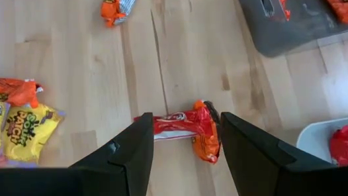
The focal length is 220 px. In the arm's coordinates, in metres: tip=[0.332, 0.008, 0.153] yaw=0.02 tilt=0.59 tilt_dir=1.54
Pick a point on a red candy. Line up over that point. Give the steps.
Red candy: at (183, 125)
Spot straight below the gripper: (177, 130)
Offset right in the image: about 0.006 m
Offset up in the image: about 0.006 m
Image right, in the arm's axes = (cos(yaw), sin(yaw)) = (cos(0.02), sin(0.02)) = (1.000, 0.020)
Image up, in the arm's axes = (-sin(yaw), cos(yaw)) = (-0.020, 1.000)
Move = offset right * image right + offset up * image up = 0.006 * (1.000, 0.020) + 0.006 * (-0.020, 1.000) = (0.006, 0.006) m
Goal = tip + move = (0.332, 0.008) + (0.006, 0.006) = (0.338, 0.014) m
Length of the move = sqrt(0.006^2 + 0.006^2) = 0.008 m
Lined up already (within 0.02 m)? 0.008 < 0.02, so yes
